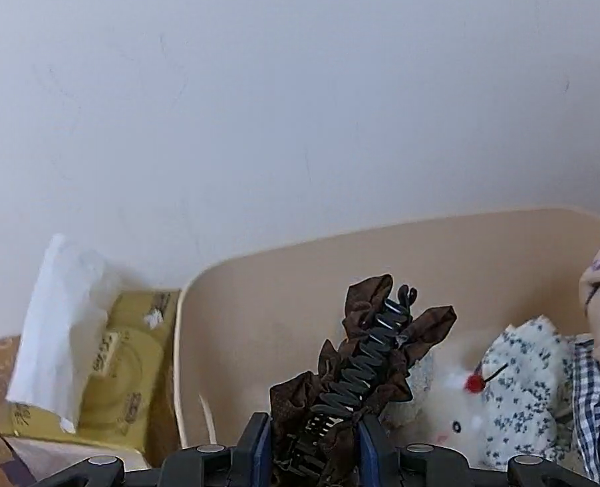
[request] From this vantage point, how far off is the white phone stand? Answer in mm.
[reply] not in frame
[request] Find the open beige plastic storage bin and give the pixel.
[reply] (451, 244)
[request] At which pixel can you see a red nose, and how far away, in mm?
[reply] (476, 383), 204 millimetres
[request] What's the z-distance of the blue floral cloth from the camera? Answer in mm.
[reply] 213 millimetres
